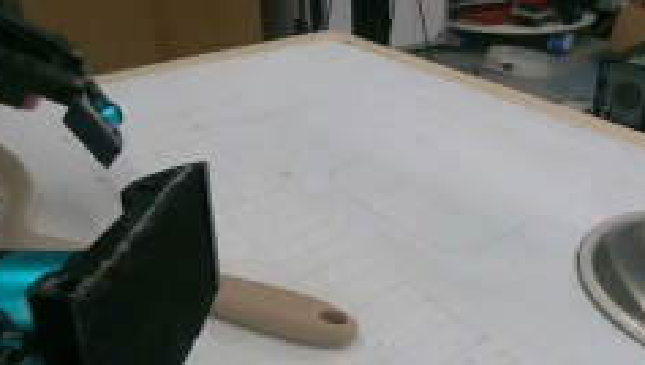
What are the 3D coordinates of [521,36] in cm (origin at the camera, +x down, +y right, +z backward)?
(-76.9, 105.1, -301.9)

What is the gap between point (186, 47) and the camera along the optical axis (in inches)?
88.51

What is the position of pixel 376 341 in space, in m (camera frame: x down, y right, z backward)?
(0.077, 0.027, -0.288)

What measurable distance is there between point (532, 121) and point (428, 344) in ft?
0.987

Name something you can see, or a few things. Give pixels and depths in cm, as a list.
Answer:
- spoon (273, 317): 29.0 cm

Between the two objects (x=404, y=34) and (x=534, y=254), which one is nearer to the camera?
(x=534, y=254)

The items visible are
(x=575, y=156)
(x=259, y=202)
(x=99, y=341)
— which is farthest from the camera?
(x=575, y=156)

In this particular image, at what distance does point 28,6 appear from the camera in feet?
6.726

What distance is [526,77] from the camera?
264.2 cm

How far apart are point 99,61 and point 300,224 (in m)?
2.004

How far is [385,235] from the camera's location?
36.9 centimetres

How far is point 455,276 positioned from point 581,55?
2947 millimetres

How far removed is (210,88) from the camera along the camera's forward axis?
63.4 centimetres

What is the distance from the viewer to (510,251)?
0.345 metres

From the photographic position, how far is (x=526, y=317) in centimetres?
29.5

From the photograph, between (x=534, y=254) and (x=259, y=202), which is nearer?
(x=534, y=254)

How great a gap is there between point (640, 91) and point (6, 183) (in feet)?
5.516

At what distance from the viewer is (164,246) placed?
8.0 cm
